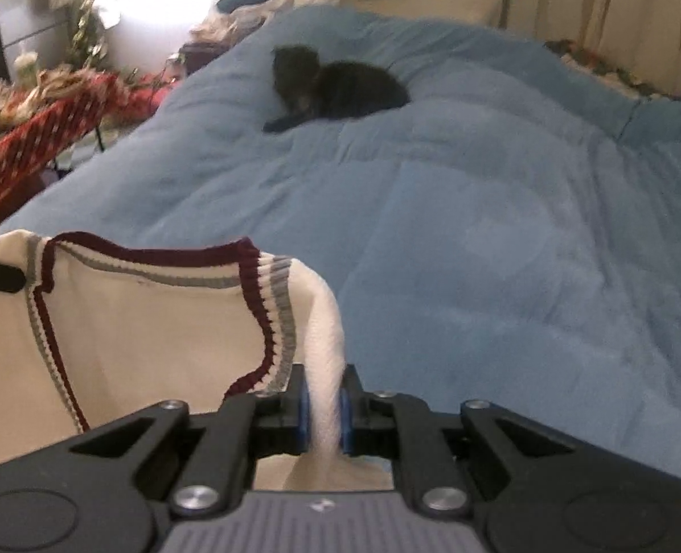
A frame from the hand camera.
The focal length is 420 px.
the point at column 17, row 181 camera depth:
39 inches
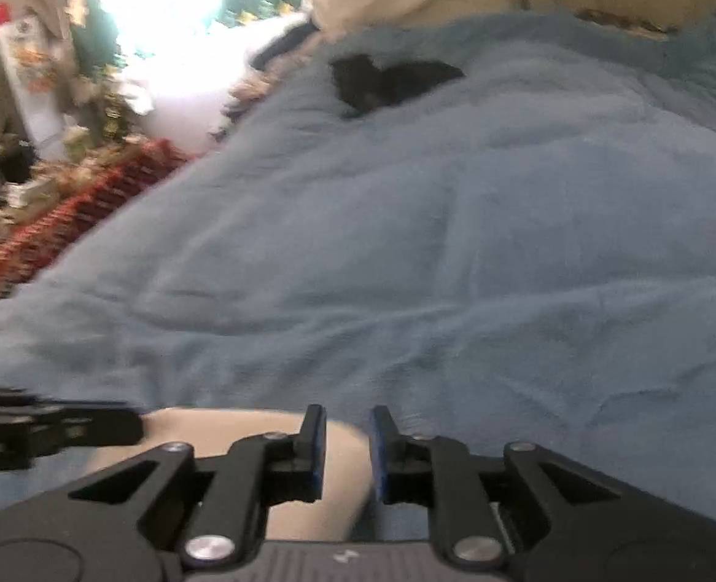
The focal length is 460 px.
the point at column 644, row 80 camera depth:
34 inches
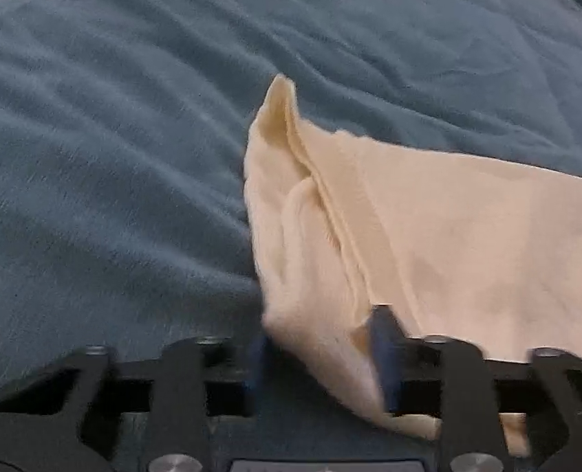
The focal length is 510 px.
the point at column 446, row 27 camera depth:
19 inches
